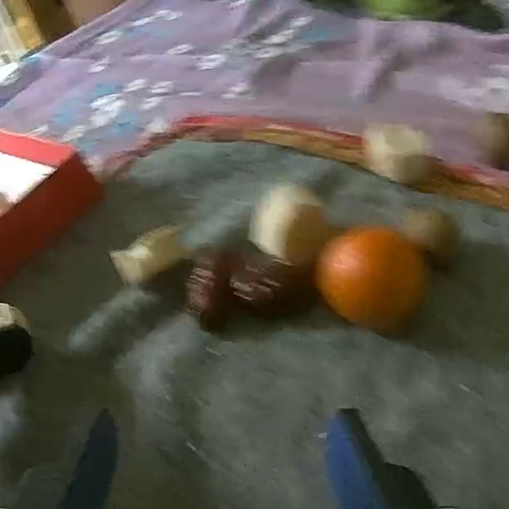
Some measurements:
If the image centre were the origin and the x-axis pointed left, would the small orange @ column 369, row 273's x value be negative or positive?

negative

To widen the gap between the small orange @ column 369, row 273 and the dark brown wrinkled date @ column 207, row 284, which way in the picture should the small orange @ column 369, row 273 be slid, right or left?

right

